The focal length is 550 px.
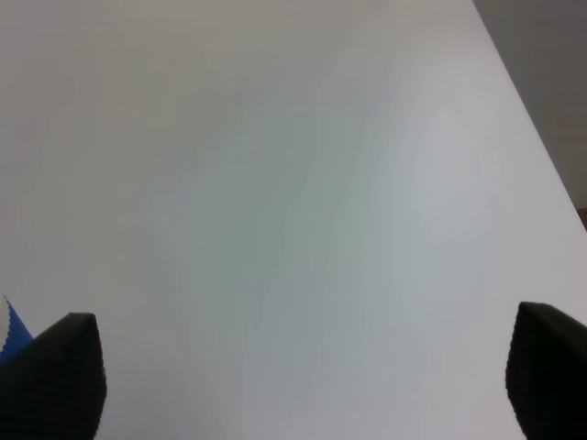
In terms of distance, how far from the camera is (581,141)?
3.324ft

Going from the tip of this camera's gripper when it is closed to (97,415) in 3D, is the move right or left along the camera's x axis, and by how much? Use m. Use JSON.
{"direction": "left", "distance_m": 0.045}

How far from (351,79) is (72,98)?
0.246m

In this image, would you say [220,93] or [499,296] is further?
[220,93]

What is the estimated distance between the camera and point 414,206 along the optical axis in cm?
41.9

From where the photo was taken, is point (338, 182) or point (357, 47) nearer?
point (338, 182)

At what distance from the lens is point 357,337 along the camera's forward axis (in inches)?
13.99

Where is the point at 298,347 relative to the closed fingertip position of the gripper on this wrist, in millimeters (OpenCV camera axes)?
(0, 48, 231)

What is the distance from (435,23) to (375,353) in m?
0.359

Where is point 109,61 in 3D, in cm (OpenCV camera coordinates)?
(-16.7, -14.9, 51.3)

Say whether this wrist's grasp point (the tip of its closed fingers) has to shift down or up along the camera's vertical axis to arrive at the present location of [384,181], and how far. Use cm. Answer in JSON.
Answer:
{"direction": "up", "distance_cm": 6.3}

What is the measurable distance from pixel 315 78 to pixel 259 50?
0.066 metres

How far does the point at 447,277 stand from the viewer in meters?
0.382

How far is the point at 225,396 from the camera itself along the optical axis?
332 mm

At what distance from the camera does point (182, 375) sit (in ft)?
1.113

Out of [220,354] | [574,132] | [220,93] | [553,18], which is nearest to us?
[220,354]

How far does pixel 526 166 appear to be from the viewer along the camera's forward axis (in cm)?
44.3

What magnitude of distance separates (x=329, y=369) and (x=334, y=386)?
0.010m

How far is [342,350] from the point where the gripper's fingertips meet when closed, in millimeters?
237

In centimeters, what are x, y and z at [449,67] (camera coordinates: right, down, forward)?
(14.6, -14.4, 51.4)

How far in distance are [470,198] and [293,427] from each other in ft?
0.717

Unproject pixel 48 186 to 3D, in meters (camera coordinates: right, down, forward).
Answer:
(-0.186, -0.028, 0.426)

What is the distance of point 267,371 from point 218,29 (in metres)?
0.351

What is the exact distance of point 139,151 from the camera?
448 millimetres

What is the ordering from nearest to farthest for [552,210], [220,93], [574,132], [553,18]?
[552,210], [220,93], [553,18], [574,132]

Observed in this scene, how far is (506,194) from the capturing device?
0.426 metres
